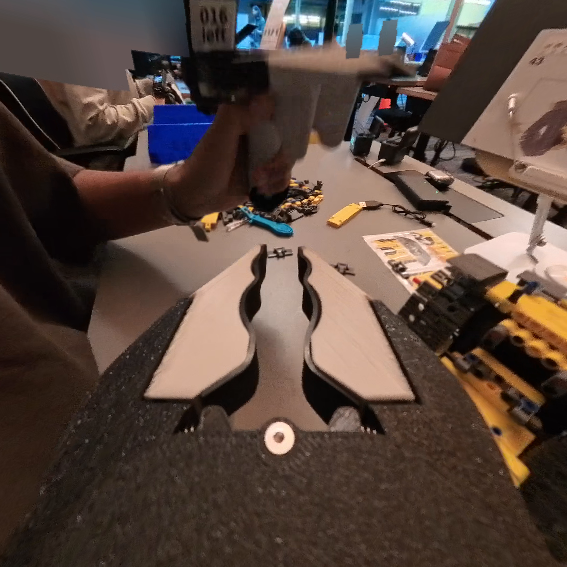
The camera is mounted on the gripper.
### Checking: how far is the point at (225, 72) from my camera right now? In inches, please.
6.0 in

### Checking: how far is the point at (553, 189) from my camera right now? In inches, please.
10.5 in

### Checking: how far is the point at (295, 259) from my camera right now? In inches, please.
14.7 in

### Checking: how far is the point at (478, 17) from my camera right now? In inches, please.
171.8 in

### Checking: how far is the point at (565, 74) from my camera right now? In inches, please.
10.3 in

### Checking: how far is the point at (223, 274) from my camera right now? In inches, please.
4.3 in

